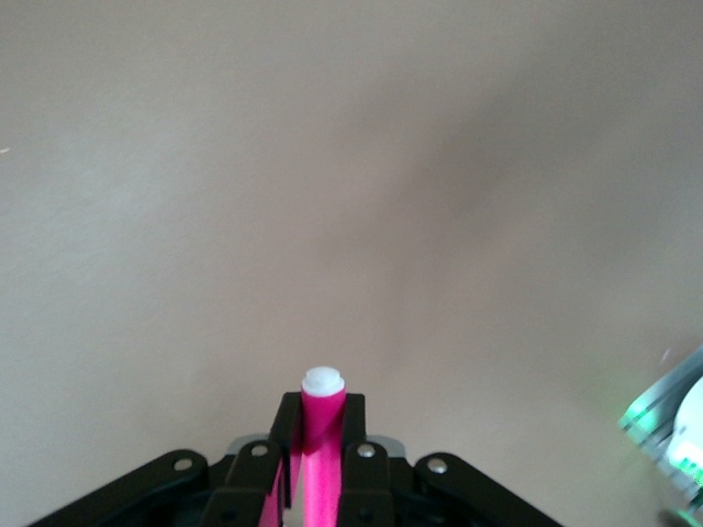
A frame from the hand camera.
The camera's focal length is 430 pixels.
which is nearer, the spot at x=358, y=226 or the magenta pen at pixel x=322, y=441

magenta pen at pixel x=322, y=441

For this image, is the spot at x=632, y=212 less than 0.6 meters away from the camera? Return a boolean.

True

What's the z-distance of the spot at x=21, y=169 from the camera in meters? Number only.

0.325

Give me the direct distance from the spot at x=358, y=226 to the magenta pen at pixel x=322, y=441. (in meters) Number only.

0.253

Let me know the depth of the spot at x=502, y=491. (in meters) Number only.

0.101

